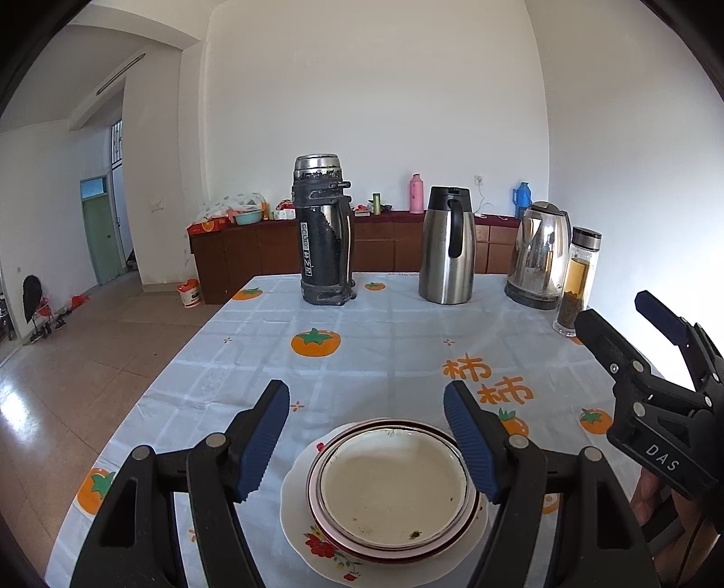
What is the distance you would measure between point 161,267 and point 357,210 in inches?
106.42

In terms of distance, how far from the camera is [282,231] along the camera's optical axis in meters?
2.236

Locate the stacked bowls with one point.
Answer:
(392, 486)

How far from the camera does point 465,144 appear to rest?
83.25 inches

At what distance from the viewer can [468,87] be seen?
6.022ft

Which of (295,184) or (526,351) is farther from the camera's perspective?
(295,184)

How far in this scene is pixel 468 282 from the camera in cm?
60.0

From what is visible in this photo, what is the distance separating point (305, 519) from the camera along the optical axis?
0.594 feet

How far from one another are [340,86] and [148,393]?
2.776m

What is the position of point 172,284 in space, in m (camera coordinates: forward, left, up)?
(3.017, 2.538, 0.354)

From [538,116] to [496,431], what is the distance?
3.126 metres

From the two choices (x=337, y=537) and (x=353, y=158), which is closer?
(x=337, y=537)

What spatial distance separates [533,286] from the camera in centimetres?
57.8

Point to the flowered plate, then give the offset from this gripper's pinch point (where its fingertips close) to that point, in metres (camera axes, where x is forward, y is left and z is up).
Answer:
(316, 538), offset (0.035, 0.039, -0.147)

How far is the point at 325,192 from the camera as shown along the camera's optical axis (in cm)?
51.7

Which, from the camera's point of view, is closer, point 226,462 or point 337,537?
point 226,462

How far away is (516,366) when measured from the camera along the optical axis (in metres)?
0.397

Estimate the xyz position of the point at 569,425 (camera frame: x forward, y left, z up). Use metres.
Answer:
(0.272, -0.270, -0.151)

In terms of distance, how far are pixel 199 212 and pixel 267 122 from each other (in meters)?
1.167
